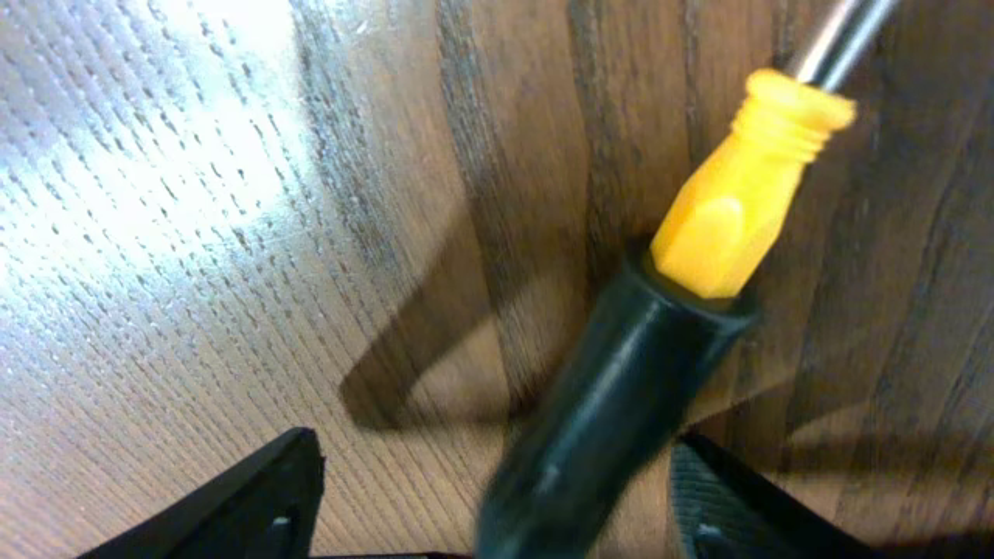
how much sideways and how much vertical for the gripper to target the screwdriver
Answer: Right by 23 millimeters, up by 40 millimeters.
